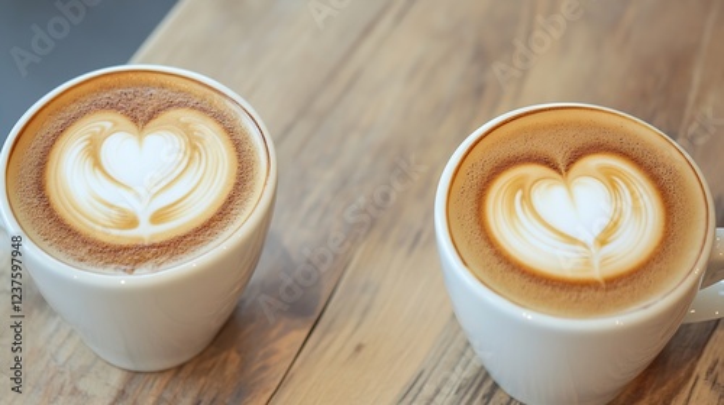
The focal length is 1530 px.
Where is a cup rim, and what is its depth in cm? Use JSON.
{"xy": [539, 314], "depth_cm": 48.4}
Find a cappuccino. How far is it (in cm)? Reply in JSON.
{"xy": [136, 171], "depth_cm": 52.9}
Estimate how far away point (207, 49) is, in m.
0.63
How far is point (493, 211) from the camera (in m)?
0.52
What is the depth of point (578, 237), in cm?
50.5
